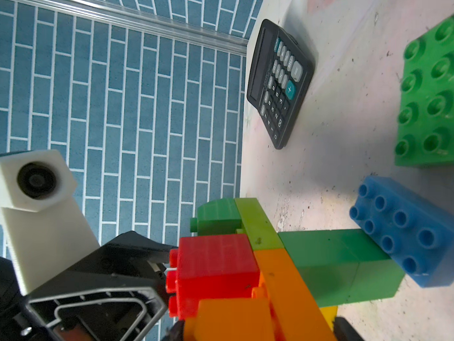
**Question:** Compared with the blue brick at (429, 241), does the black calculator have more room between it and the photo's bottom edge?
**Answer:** Yes.

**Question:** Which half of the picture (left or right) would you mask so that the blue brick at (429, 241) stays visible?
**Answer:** Left.

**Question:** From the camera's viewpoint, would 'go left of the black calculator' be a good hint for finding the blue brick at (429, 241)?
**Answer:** No.

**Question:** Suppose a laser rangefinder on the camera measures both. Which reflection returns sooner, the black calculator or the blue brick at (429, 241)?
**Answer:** The blue brick.

